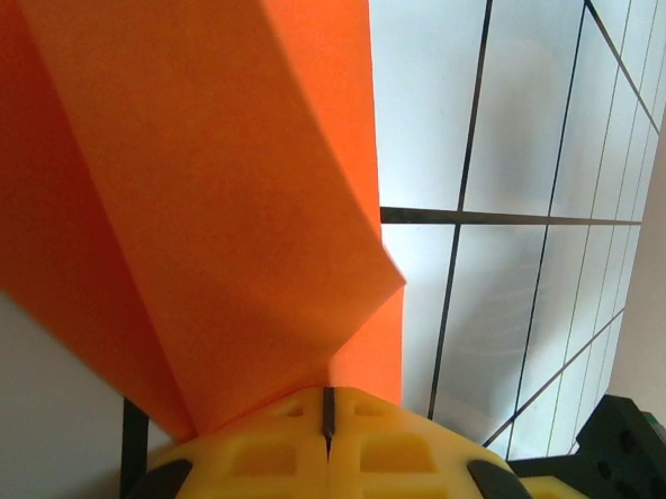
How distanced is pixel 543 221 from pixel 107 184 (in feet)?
0.660

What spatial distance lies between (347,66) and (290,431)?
6.4 centimetres

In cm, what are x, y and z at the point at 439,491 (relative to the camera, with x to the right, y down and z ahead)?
(1.4, 3.2, 5.9)

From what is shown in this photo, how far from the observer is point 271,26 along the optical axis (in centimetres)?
6.6

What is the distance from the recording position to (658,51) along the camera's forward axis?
15.42 inches

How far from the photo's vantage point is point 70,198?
4.9 centimetres

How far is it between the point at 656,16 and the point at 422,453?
42.7cm

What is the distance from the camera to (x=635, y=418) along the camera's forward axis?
141 mm

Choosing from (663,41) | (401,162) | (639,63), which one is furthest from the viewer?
(663,41)

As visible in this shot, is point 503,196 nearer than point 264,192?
No

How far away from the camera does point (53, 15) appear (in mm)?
45

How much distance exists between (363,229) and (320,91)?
0.094 feet

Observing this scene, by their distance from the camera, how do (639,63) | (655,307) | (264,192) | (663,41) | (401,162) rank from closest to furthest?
(264,192) < (401,162) < (639,63) < (663,41) < (655,307)

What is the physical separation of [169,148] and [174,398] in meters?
0.037

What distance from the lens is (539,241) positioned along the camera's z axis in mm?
208

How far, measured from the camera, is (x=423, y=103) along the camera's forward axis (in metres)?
0.110

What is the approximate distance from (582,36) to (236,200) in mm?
211

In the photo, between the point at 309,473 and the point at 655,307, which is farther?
the point at 655,307

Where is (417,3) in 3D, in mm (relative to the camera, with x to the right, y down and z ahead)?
(19, -56, 101)

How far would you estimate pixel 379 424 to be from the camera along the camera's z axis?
7.5cm

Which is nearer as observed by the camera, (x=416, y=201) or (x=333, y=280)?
(x=333, y=280)

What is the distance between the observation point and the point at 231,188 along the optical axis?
2.53 inches

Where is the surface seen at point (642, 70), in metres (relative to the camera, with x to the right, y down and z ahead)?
(0.240, -0.139, 0.347)
